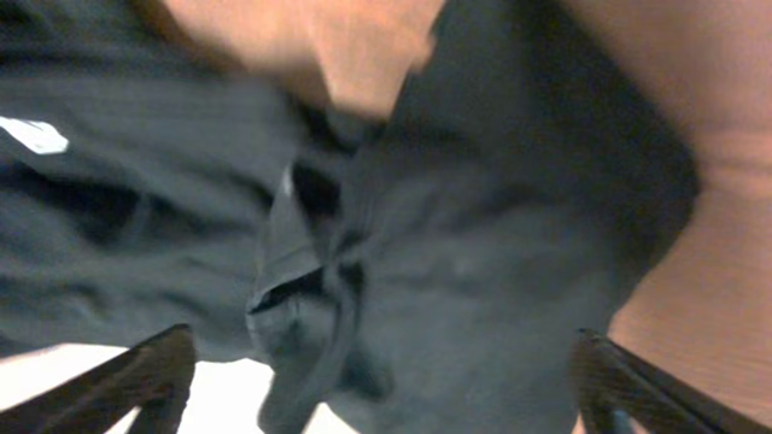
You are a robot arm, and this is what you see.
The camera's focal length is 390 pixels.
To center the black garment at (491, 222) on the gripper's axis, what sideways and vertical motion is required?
Right by 6.1cm and down by 2.4cm.
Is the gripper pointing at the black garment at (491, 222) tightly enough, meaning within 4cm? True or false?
False.
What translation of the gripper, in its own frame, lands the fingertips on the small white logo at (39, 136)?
Left by 16.9cm, up by 2.7cm and forward by 11.6cm.
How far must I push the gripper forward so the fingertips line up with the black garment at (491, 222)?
12.8cm.
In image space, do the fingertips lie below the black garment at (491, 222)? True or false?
True.
